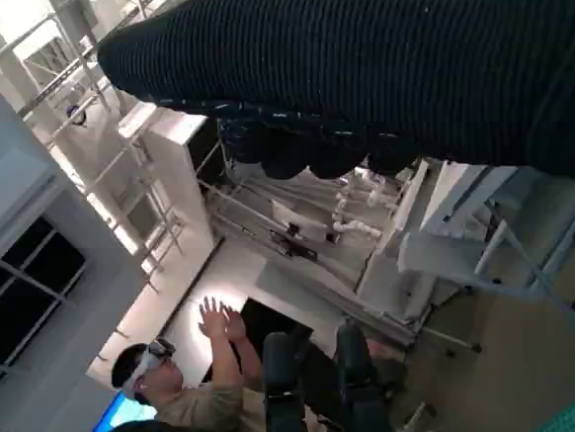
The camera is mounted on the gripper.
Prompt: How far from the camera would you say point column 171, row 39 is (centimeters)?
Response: 8.3

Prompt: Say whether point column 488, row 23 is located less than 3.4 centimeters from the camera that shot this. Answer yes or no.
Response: No.

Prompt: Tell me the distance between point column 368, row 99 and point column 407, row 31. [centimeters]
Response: 1.3

